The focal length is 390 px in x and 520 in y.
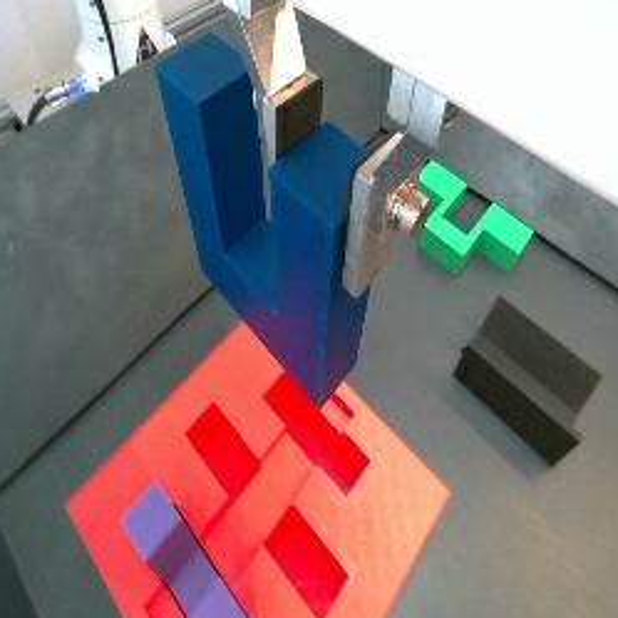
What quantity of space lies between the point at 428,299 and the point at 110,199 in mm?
387

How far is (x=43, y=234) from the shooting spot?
0.384m

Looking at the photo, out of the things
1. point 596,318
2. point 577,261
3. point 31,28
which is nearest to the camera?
point 596,318

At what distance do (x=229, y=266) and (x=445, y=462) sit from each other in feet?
0.976

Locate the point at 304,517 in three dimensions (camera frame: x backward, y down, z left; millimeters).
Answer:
(-320, 130, 4)

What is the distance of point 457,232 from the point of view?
0.516m

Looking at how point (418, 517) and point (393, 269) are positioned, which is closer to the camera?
point (418, 517)

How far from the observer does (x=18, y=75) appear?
69.8 cm

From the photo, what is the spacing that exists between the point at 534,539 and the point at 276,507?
24.7 cm

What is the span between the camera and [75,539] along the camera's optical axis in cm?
35.4

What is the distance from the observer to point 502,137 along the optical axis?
1.882ft

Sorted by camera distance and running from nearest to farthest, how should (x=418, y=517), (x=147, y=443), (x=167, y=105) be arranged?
(x=167, y=105), (x=418, y=517), (x=147, y=443)

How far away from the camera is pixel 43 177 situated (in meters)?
0.383

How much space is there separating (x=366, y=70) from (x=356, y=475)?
49.7 centimetres

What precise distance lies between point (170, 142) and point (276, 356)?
327 mm

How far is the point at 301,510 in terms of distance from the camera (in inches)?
12.69

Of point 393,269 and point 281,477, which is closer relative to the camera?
point 281,477

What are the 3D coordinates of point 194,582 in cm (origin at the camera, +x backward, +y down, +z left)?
(-30.1, 16.2, 9.0)

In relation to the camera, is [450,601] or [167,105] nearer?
[167,105]

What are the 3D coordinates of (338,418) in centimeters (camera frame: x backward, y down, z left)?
(-37.2, 7.8, -2.8)

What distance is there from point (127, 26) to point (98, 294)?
297 millimetres

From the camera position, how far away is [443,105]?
10.0 centimetres

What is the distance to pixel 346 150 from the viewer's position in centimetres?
14.4
